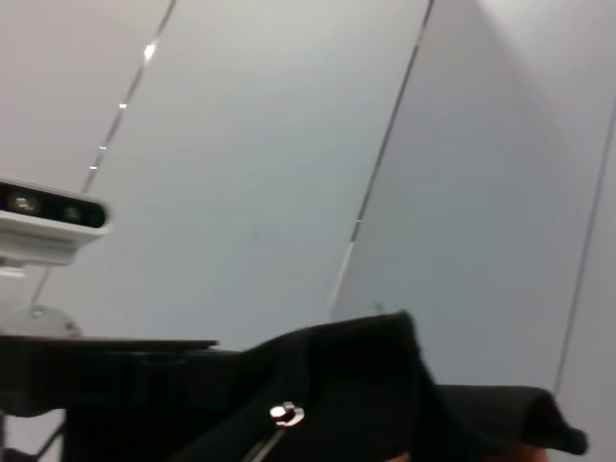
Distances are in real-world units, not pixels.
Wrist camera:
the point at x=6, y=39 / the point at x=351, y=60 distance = 44.1 centimetres
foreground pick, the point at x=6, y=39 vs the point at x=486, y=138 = the point at x=6, y=39
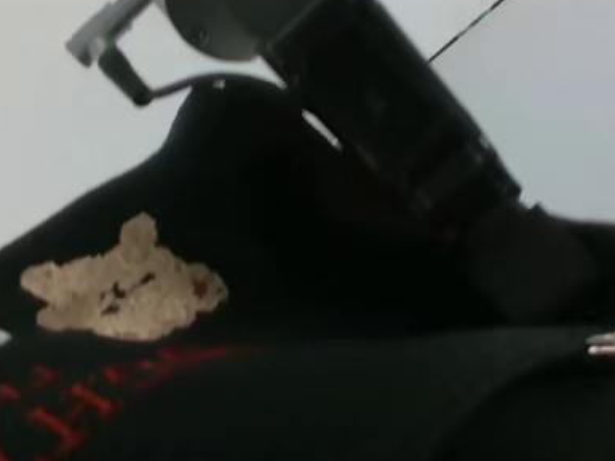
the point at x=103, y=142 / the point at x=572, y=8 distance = 37.7 centimetres
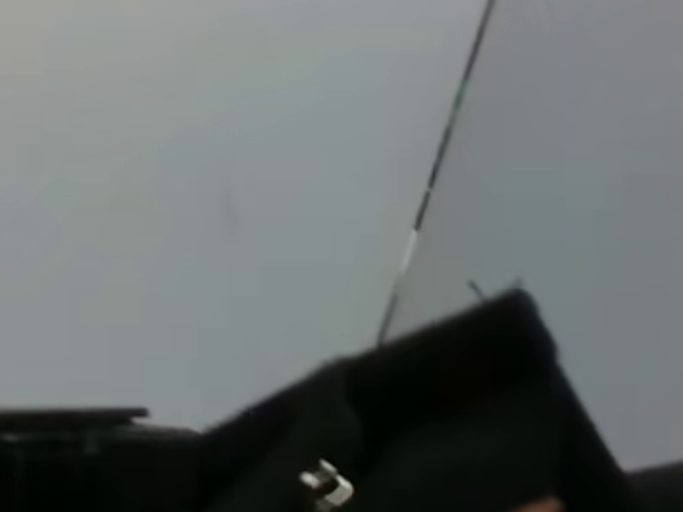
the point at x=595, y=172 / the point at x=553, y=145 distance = 4.1 centimetres
